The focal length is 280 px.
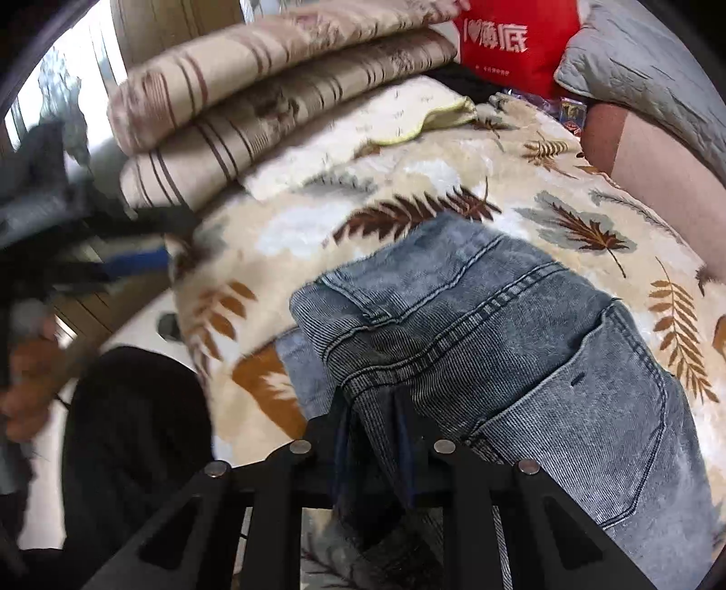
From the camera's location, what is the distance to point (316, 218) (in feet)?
0.892

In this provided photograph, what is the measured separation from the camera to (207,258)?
0.274m

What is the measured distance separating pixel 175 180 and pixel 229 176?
2.95 inches

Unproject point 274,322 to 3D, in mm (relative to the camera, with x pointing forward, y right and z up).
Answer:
(198, -68, -3)

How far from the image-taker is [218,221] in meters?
0.312

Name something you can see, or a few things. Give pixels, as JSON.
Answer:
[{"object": "beige leaf-print blanket", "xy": [363, 191]}]

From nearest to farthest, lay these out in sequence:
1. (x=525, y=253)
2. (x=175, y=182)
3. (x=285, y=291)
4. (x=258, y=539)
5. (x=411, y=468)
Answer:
(x=258, y=539) < (x=411, y=468) < (x=525, y=253) < (x=285, y=291) < (x=175, y=182)

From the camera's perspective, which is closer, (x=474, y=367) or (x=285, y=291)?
(x=474, y=367)

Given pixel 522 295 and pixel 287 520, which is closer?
pixel 287 520

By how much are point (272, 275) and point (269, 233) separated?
0.065 m

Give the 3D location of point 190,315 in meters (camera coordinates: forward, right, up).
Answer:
(0.241, -0.178, 0.003)

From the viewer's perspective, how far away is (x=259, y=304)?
0.217 meters

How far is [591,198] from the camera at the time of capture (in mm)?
278

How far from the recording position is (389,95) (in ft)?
1.252

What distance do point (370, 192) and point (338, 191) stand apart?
0.038 metres

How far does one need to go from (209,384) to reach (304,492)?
172 mm

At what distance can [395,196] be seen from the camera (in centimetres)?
23.7

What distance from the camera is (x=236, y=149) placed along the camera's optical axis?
27.5cm
